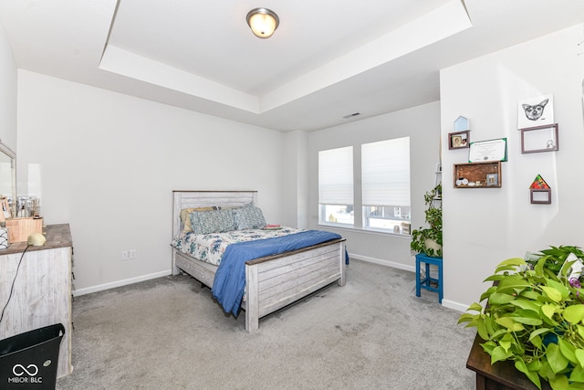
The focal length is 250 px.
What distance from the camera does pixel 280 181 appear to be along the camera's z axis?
210 inches

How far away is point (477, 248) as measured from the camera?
252cm

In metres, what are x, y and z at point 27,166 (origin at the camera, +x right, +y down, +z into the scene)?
(-2.84, -0.30, 2.73)

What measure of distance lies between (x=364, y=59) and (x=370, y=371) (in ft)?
9.21

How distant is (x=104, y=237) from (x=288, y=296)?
2.44m

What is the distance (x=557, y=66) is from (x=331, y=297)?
2.99 meters

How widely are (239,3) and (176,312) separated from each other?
2.92m

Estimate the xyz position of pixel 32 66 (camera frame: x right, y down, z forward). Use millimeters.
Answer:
(-2673, -1325, 2619)

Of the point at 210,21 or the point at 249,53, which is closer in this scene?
the point at 210,21

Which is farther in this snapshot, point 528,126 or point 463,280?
point 463,280

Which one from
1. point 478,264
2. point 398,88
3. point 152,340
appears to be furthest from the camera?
point 398,88

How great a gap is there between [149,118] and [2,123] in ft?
5.31

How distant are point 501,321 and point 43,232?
3.19 metres

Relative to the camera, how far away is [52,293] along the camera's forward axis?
167 cm

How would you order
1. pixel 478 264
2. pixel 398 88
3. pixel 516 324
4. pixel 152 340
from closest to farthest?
pixel 516 324 < pixel 152 340 < pixel 478 264 < pixel 398 88

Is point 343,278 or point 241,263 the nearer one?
point 241,263

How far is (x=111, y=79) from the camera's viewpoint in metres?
2.92

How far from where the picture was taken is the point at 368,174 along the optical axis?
4453 millimetres

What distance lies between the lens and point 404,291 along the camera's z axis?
3145 millimetres

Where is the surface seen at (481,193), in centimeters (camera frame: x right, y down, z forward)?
(186, -2, 250)

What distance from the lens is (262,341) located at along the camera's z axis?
6.99ft

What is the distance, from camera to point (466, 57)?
247 cm

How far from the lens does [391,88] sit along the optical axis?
315 cm
